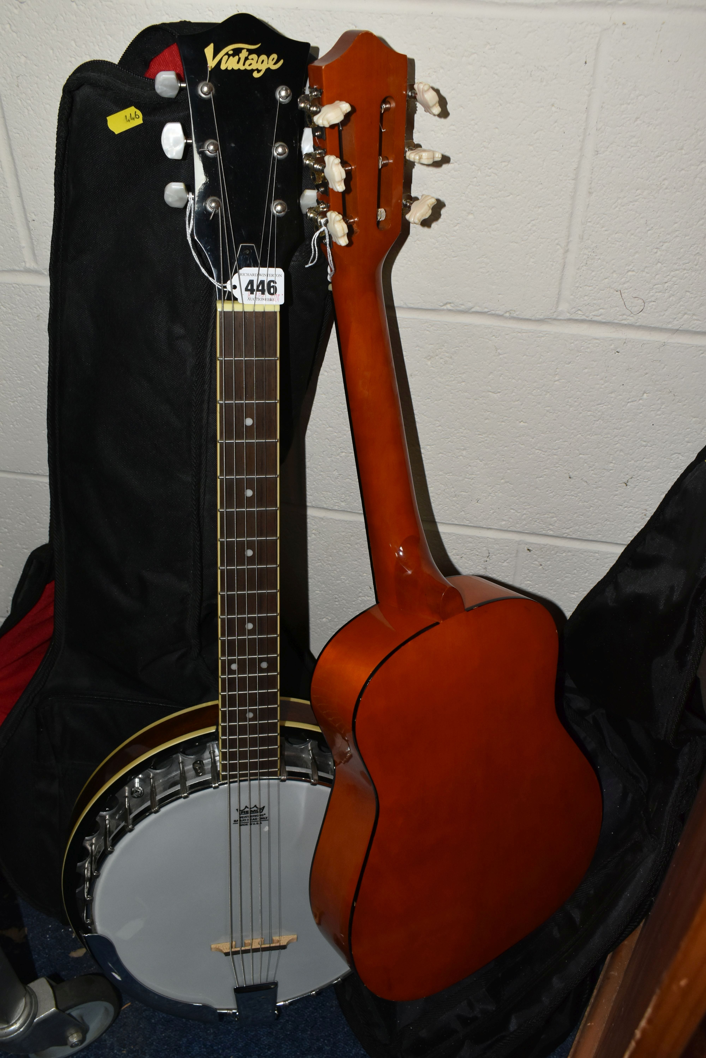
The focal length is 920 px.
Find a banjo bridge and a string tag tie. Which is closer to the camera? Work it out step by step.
Banjo bridge: pixel (255, 945), depth: about 102.3 cm
String tag tie: pixel (328, 248), depth: about 83.5 cm
Compare the depths: 83.5 < 102.3
Closer: string tag tie
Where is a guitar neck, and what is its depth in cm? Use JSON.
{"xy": [368, 318], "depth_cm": 86.5}
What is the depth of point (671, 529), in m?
0.988
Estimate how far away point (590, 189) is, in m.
0.953
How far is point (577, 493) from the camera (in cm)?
112.3
